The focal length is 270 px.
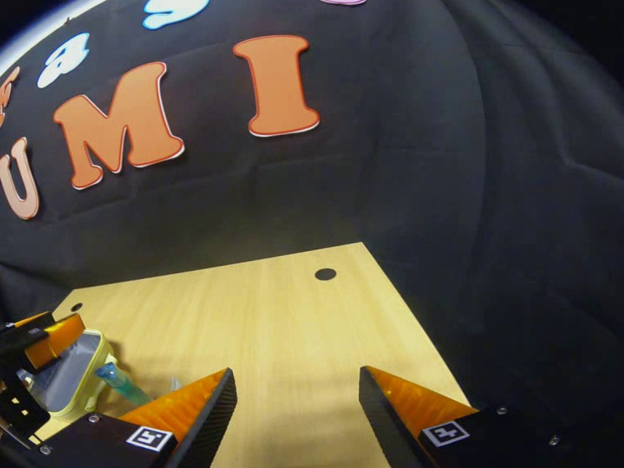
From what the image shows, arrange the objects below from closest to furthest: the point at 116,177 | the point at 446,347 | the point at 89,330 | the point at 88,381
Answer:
the point at 88,381 < the point at 89,330 < the point at 116,177 < the point at 446,347

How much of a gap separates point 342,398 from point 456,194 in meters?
0.587

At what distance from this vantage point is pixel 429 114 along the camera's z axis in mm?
581

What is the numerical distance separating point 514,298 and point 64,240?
1357 millimetres

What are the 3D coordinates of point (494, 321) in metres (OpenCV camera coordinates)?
(0.536, 0.264, 0.586)

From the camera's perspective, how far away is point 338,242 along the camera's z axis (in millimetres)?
778

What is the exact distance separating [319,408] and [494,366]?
2.174ft

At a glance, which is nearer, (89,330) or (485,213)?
(89,330)

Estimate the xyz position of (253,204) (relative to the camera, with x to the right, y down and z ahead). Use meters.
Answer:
(-0.150, -0.086, 0.661)

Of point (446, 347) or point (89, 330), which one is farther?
point (446, 347)

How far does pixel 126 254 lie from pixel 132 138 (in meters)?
0.404

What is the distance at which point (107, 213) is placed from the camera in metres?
0.573

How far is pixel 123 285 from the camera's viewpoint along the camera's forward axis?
27.96 inches

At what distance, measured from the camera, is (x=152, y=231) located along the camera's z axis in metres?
0.638

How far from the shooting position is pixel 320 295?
22.80 inches

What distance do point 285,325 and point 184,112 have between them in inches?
22.81

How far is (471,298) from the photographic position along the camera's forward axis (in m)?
0.642

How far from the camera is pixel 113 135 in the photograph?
463 millimetres

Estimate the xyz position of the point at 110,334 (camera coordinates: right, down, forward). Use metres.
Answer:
(-0.519, 0.284, 0.486)

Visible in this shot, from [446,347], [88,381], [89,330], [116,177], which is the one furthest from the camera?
[446,347]

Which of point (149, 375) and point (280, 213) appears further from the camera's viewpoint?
point (280, 213)

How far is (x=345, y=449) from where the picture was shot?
233 mm

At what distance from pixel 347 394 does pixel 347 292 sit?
0.919 feet
